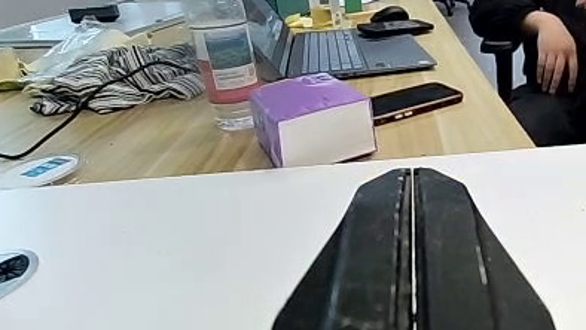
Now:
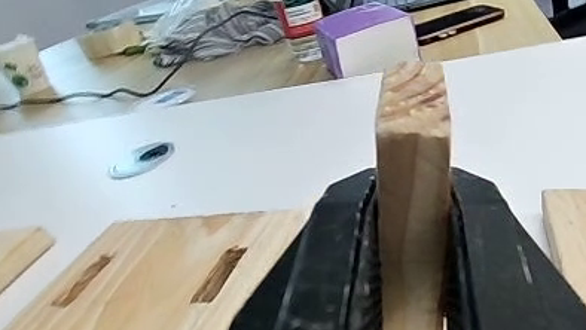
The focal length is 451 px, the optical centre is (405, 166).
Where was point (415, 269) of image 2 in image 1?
moved
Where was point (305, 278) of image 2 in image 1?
on the gripper
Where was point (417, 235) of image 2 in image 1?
moved
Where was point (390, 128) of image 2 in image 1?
moved
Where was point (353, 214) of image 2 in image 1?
on the gripper
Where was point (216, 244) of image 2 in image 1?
out of view
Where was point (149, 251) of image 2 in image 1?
out of view
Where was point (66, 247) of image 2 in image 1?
out of view
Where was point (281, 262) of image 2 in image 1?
on the gripper
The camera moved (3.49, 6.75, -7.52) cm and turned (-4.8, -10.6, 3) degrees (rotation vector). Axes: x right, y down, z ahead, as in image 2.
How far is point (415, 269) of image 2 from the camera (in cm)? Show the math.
Same point in image 1: it moved, so can't triangulate
Depth by eye ≈ 8.2 cm
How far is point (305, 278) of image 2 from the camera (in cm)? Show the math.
Same point in image 1: it moves with the camera, so can't triangulate
Depth by eye ≈ 6.3 cm
